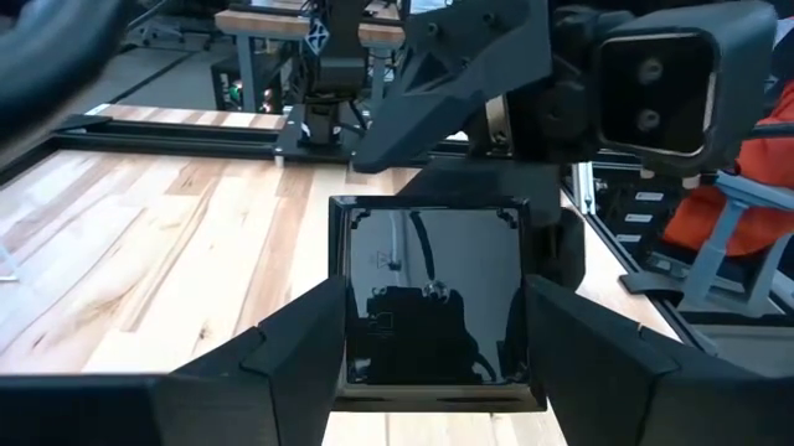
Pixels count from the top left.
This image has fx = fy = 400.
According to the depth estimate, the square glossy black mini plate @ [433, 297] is 0.102 m from the camera.
